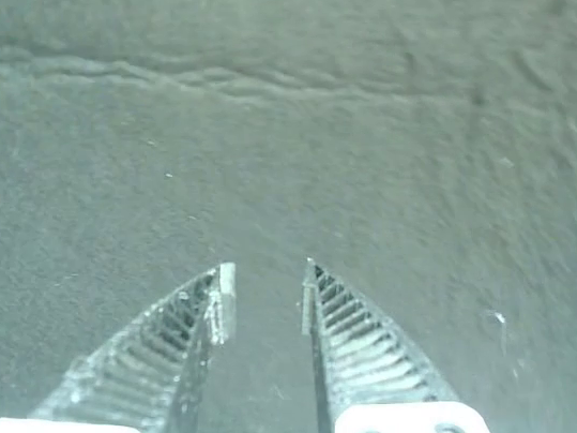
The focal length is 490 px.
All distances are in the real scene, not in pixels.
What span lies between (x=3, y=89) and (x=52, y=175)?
44mm

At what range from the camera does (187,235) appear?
0.24 m

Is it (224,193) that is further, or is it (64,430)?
(224,193)

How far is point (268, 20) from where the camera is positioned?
22.8 centimetres

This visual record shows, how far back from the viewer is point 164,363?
0.09 m

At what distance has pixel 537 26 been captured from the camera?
0.24m

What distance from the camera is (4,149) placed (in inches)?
8.87

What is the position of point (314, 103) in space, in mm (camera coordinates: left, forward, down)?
(-12, 236, -55)

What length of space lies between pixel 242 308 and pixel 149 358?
0.15 meters

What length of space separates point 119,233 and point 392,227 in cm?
13.5

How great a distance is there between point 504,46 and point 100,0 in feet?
0.63

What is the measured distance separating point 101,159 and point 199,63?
0.07 metres

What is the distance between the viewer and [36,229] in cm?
23.2

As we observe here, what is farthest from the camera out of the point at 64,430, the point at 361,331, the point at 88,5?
the point at 88,5

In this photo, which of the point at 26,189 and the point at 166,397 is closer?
the point at 166,397

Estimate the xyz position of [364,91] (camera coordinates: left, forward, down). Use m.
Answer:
(-0.037, 0.237, -0.060)

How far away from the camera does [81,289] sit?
23.7 cm

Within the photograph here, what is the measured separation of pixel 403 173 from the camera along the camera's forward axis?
9.57 inches

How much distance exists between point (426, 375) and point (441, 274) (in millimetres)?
167

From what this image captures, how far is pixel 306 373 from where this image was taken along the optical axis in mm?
249

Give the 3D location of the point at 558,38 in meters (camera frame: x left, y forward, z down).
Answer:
(-0.129, 0.237, -0.085)

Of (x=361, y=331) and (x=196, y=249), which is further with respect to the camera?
(x=196, y=249)

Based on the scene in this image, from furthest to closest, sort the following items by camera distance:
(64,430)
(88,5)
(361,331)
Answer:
(88,5) > (361,331) > (64,430)
